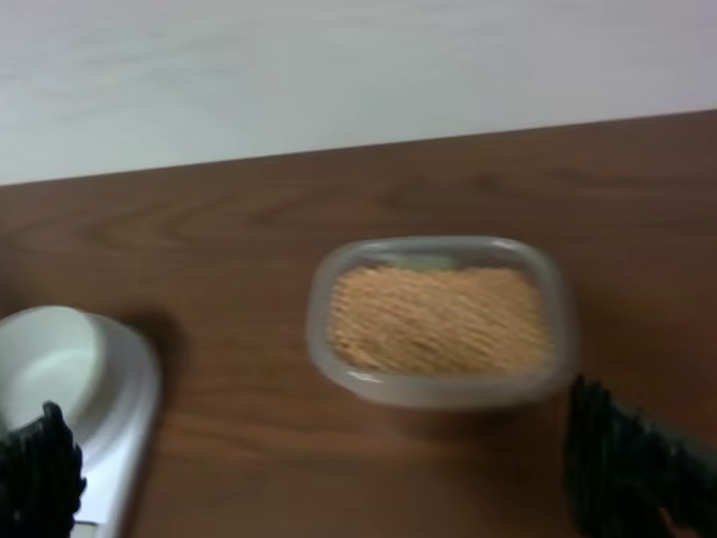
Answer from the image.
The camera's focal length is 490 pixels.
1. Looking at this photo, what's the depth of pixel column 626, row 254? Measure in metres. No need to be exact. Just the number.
0.42
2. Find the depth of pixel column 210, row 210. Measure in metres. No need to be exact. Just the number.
0.52
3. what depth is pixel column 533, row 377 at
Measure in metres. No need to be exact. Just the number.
0.29
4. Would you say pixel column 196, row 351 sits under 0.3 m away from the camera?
No
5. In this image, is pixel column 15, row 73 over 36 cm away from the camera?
Yes
